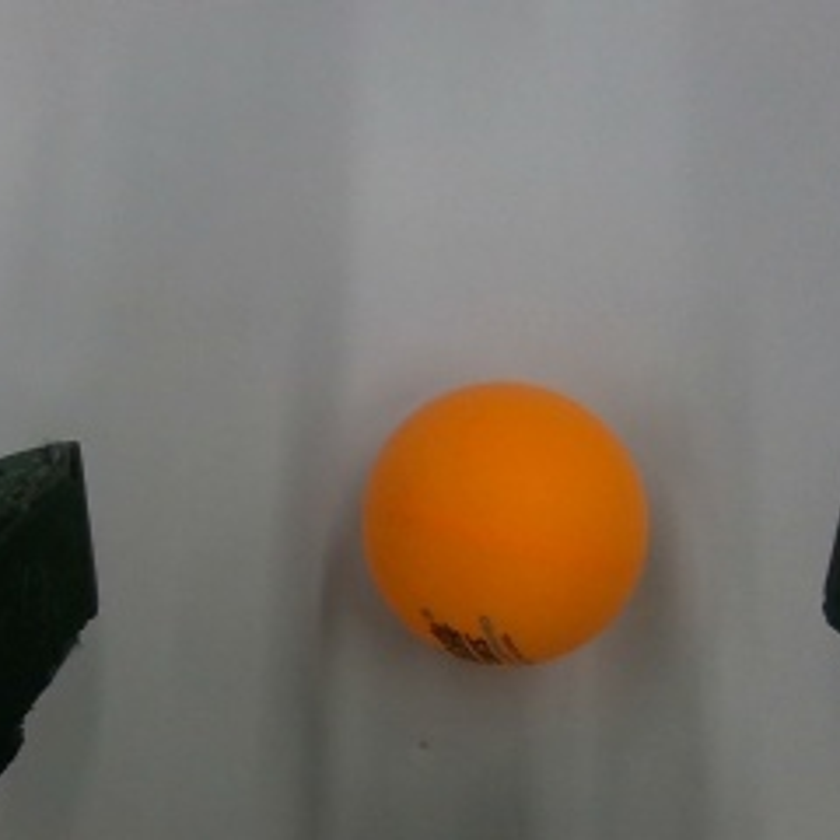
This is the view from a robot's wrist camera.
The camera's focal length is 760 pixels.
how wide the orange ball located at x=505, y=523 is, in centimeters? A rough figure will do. 4 centimeters
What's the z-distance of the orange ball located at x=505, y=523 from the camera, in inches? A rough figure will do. 4 inches
